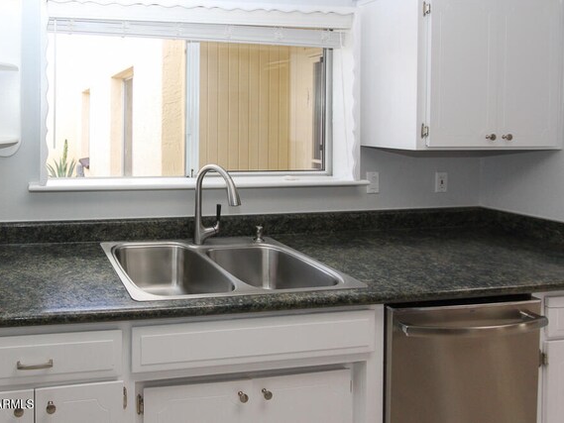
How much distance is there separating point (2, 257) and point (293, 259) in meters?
0.98

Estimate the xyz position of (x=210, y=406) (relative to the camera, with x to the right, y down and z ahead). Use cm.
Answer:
(-19, 52, 190)

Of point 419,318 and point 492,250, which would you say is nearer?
point 419,318

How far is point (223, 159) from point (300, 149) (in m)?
0.35

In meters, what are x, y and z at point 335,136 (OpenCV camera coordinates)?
(0.22, -0.31, 2.96)

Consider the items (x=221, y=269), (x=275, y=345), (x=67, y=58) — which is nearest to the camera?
(x=275, y=345)

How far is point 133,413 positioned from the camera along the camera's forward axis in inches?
72.5

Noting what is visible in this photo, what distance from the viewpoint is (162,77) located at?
279cm

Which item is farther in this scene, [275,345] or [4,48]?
[4,48]

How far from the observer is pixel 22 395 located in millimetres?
1746

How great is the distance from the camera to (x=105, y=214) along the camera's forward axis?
267 cm

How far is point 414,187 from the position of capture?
306 cm

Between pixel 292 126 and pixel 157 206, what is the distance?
688 mm

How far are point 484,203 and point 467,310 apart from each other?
3.99ft

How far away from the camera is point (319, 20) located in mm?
2809

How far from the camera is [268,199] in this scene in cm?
285

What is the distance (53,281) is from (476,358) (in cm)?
123

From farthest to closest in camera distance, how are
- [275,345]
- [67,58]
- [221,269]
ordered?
[67,58] > [221,269] > [275,345]

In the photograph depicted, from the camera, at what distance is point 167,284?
256cm

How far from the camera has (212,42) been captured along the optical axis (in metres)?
2.75

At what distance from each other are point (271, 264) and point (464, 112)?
88cm

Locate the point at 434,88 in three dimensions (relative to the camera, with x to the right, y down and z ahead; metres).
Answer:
(0.53, -0.43, 2.47)

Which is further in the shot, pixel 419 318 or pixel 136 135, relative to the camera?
pixel 136 135
